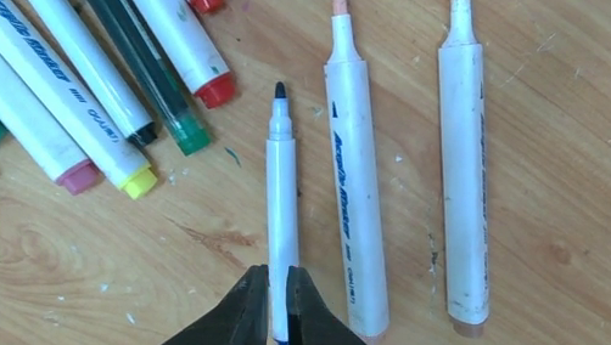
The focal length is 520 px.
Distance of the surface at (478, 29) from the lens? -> 16.1 centimeters
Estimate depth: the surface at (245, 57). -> 16.3 centimeters
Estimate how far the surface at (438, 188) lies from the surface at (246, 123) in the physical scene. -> 6.5 centimeters
